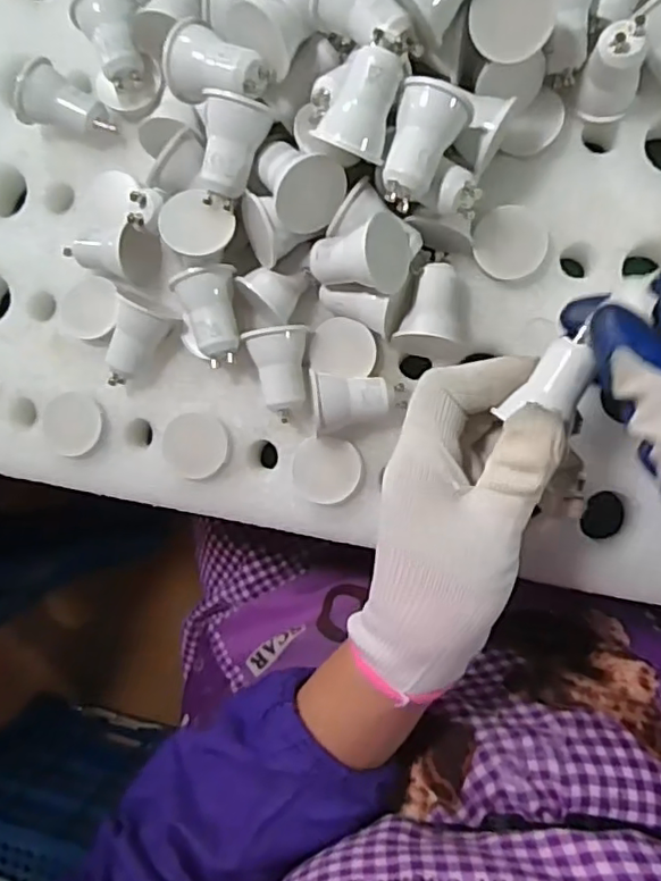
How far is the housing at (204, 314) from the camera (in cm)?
34.0
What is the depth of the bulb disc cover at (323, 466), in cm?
34.0
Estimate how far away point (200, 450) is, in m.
0.349
